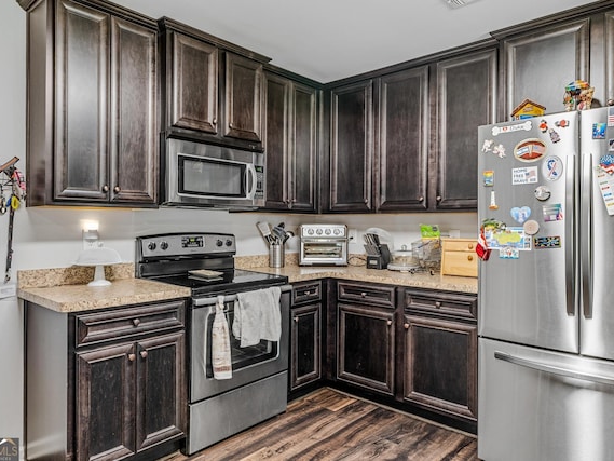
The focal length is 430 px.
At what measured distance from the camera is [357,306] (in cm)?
308

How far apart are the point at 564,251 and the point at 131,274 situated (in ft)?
7.91

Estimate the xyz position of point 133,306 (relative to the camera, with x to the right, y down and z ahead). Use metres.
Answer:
(-0.86, 0.38, 2.12)

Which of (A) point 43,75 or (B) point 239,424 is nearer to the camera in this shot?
(A) point 43,75

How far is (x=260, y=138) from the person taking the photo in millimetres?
3064

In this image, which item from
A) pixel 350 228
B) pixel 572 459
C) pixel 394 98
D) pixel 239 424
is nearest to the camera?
pixel 572 459

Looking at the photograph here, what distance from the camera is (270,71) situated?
10.6 feet

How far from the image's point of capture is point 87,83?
7.30 feet

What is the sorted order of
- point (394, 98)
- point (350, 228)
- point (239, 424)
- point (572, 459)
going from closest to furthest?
point (572, 459), point (239, 424), point (394, 98), point (350, 228)

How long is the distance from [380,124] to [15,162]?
2.42m

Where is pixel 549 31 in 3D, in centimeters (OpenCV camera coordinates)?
(140, -115, 253)

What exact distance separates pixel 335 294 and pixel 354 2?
1.91 meters

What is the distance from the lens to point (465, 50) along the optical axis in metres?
2.90

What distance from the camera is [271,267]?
11.6 feet

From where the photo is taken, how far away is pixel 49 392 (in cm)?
208

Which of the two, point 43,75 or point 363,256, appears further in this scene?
point 363,256

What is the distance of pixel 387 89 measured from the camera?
130 inches

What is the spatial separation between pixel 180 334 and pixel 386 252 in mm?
1813

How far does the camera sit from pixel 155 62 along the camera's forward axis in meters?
2.50

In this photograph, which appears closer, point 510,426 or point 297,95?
point 510,426

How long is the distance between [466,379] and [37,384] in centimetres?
237

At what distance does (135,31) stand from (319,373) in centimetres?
256

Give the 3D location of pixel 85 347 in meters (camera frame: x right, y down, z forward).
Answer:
(-1.02, 0.54, 1.96)
